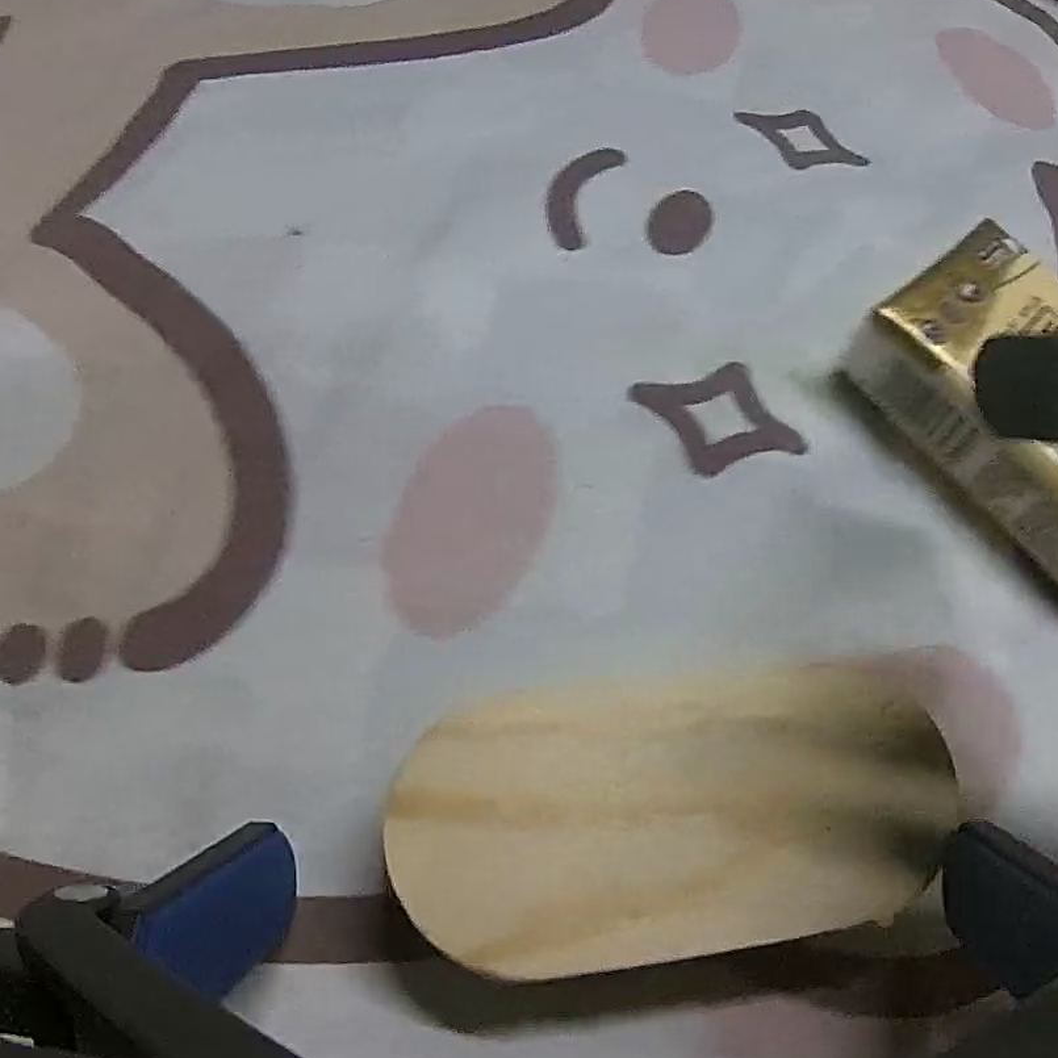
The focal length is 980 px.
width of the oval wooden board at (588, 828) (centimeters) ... 4.1
